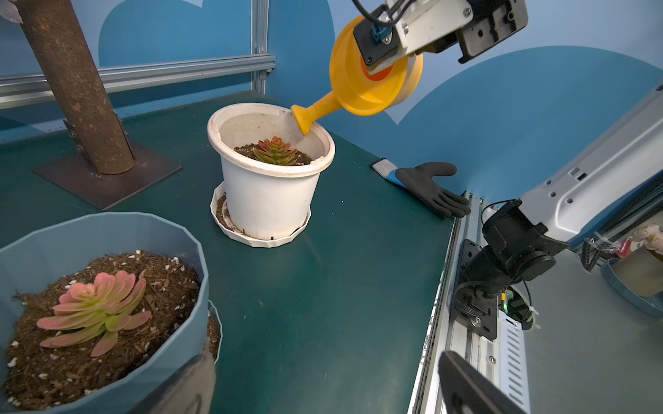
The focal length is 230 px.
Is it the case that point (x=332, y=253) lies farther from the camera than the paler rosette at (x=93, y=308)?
Yes
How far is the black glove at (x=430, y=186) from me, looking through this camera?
54.1 cm
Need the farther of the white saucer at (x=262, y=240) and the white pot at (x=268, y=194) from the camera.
The white saucer
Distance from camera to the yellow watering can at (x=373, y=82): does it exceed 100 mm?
Yes
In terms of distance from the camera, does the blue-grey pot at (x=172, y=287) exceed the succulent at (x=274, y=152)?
No
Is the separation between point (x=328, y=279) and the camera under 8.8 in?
No
